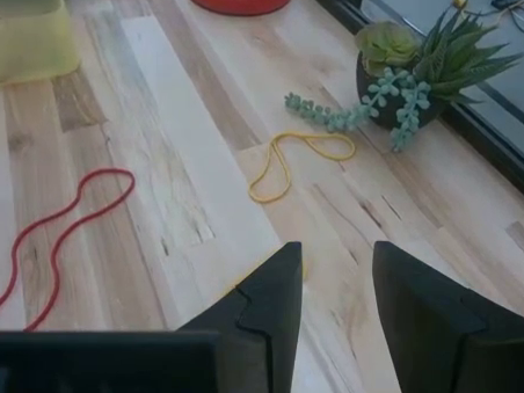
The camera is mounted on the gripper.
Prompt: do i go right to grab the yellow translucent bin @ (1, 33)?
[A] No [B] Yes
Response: A

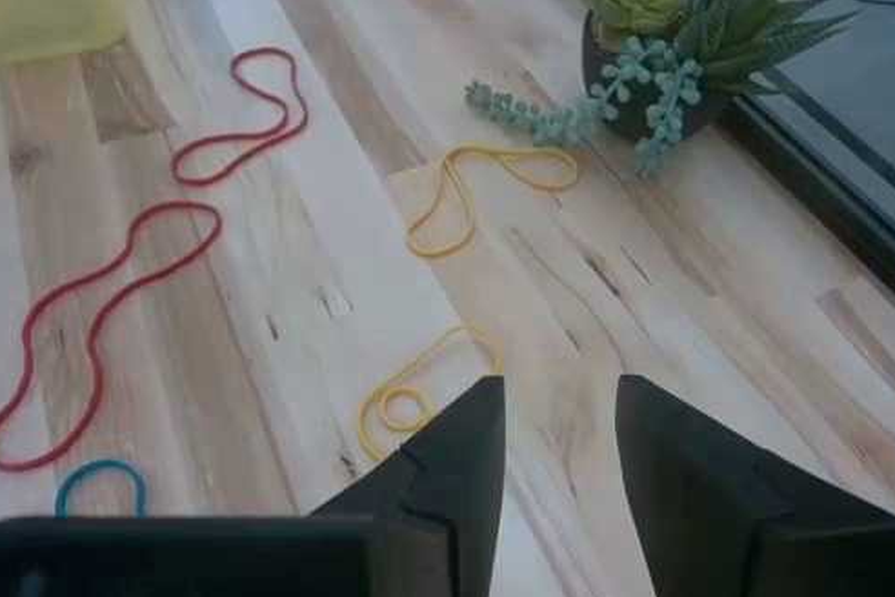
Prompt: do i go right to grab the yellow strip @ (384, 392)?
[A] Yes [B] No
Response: B

